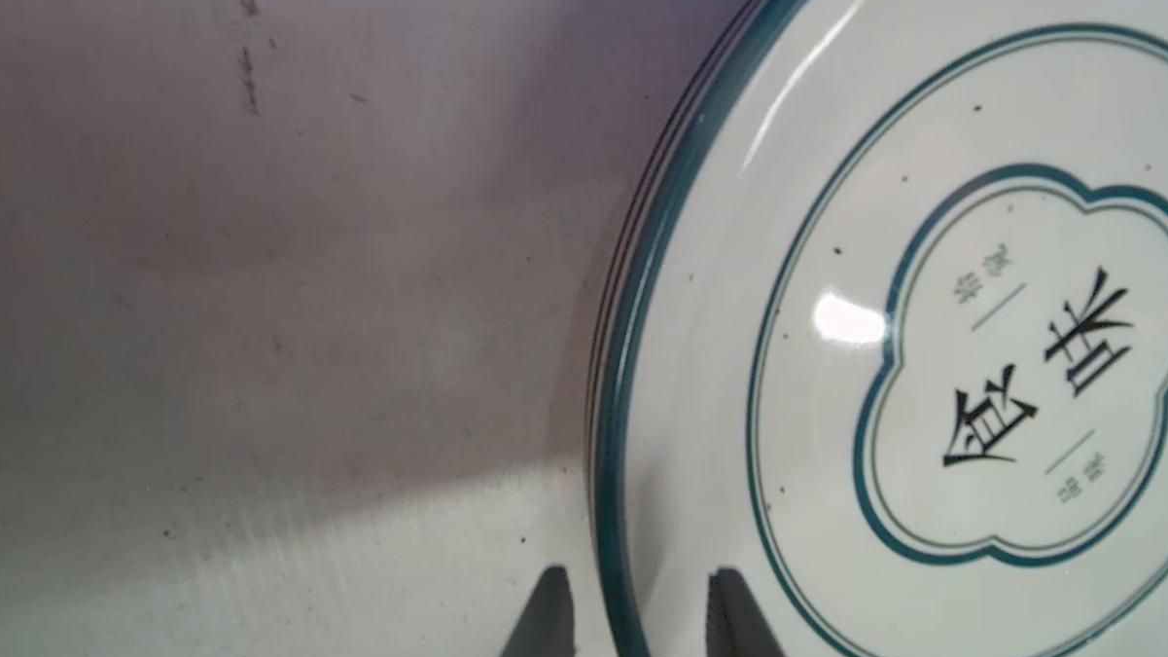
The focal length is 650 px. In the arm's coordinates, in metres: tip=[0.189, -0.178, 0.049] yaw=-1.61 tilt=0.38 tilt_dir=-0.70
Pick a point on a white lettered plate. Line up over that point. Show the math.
White lettered plate: at (1059, 304)
Spot straight below the gripper: (623, 589)
Offset right in the image ~ 0.093 m
Offset up in the image ~ 0.032 m
Image right, in the arm's axes = (cos(yaw), sin(yaw)) = (cos(-1.61), sin(-1.61)) = (-0.039, -0.999)
Image up, in the arm's axes = (-sin(yaw), cos(yaw)) = (0.999, -0.039)
Move = offset right * image right + offset up * image up = 0.093 * (-0.039, -0.999) + 0.032 * (0.999, -0.039) = (0.028, -0.094) m
New position = tip + move = (0.189, -0.178) + (0.028, -0.094) = (0.217, -0.272) m
Distance to move = sqrt(0.028**2 + (-0.094)**2) = 0.098 m
Lined up before the move (within 0.02 m)? 0.098 >= 0.02, so no
